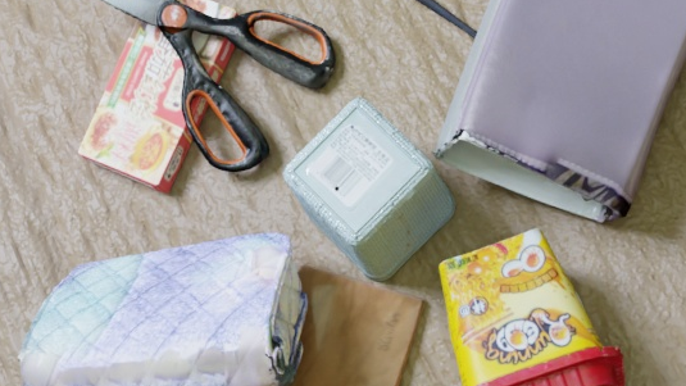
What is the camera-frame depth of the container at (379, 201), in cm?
84.3
